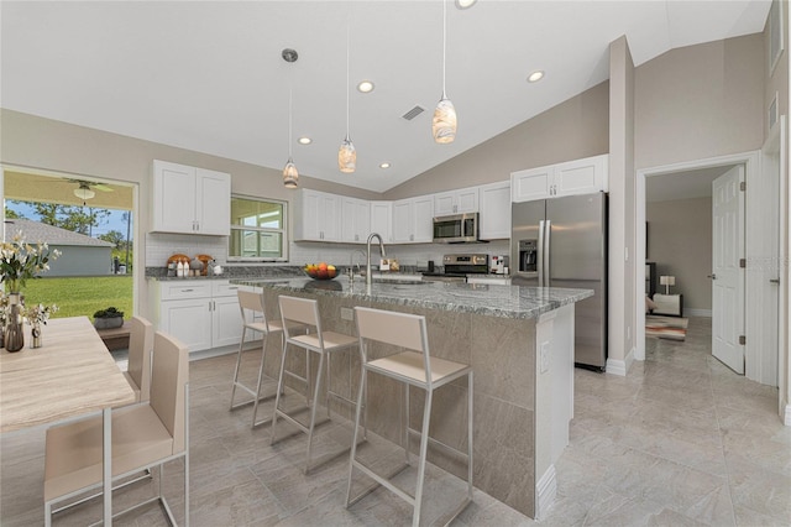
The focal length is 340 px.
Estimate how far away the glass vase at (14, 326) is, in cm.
137.7
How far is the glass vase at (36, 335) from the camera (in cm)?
146.4
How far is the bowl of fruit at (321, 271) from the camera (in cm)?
273.2
